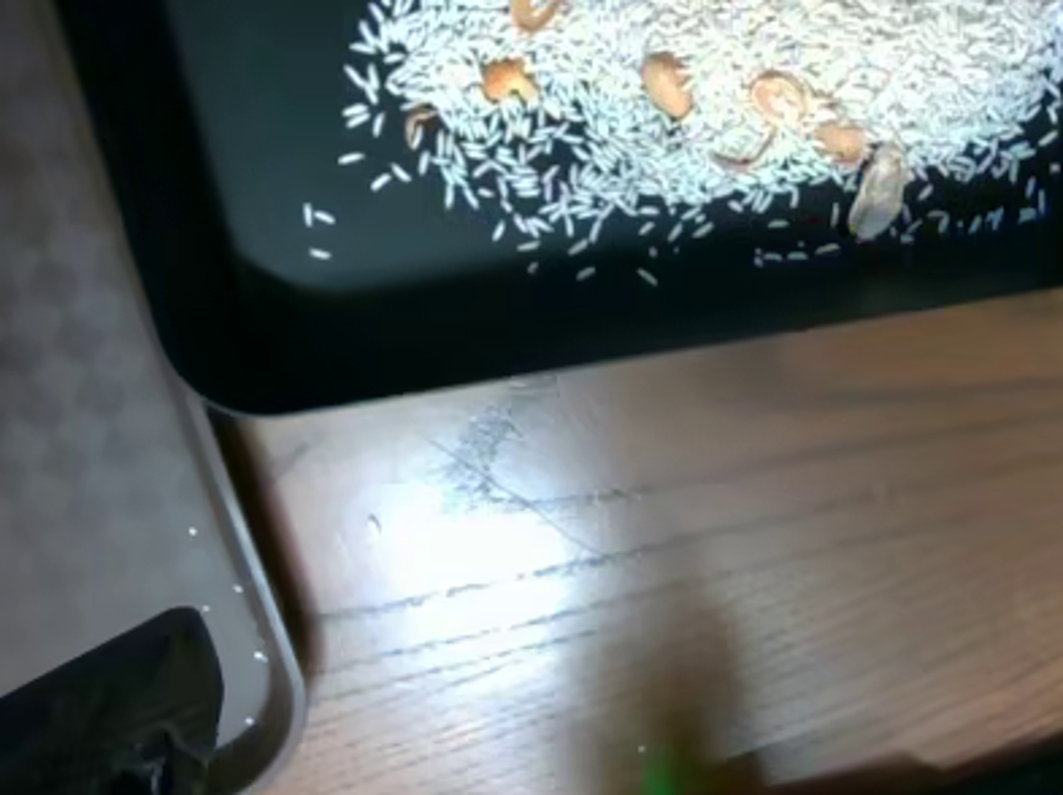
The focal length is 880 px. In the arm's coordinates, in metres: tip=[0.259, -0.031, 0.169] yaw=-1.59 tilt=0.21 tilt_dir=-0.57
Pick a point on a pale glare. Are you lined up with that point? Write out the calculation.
Pale glare: pixel (485, 479)
Spot straight below the gripper: (572, 345)
Offset right in the image ≈ -0.028 m
Offset up in the image ≈ -0.051 m
Image right, in the arm's axes = (cos(yaw), sin(yaw)) = (cos(-1.59), sin(-1.59)) = (-0.019, -1.000)
Image up, in the arm's axes = (-sin(yaw), cos(yaw)) = (1.000, -0.019)
Move = offset right · image right + offset up · image up = -0.028 · (-0.019, -1.000) + (-0.051) · (1.000, -0.019) = (-0.050, 0.029) m
New position = tip + move = (0.259, -0.031) + (-0.050, 0.029) = (0.209, -0.002) m
Length of the move = √((-0.050)² + 0.029²) = 0.058 m
Lined up (within 0.02 m)? 0.058 ≥ 0.02, so no
